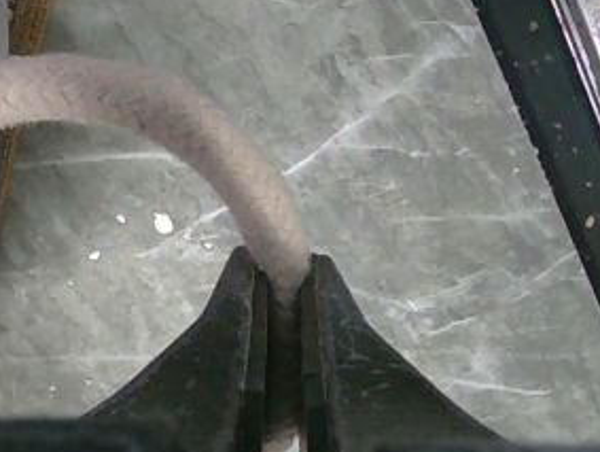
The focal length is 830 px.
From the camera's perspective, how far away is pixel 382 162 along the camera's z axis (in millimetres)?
298

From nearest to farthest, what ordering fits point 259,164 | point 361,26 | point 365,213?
point 259,164, point 361,26, point 365,213

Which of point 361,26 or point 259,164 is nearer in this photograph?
point 259,164

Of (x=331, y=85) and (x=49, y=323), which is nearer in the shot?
(x=331, y=85)

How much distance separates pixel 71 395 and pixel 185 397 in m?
0.26

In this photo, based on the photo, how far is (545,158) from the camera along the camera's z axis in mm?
309

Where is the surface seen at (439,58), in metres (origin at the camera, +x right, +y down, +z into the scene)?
(0.049, -0.058, 0.286)

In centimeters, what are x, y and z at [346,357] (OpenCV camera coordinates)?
(0.5, 1.5, 9.4)

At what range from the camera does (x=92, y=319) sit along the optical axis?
318 millimetres

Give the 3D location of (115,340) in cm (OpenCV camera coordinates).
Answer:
(-7.0, 4.3, 32.1)

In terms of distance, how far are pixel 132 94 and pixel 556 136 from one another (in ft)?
0.74

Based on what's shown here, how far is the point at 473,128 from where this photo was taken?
29.3 cm

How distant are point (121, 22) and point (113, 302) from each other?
10.4 centimetres

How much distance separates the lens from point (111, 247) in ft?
1.01

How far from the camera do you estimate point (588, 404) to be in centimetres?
32.5

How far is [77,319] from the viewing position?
12.53 inches

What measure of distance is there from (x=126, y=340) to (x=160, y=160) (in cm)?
7.2

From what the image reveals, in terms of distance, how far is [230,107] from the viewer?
292mm

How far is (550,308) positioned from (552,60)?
0.303 ft

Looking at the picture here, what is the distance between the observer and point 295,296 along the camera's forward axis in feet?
0.42

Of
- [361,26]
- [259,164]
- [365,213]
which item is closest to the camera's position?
[259,164]

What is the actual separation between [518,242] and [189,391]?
24.2 cm

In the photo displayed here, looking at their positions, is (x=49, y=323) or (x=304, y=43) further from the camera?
(x=49, y=323)
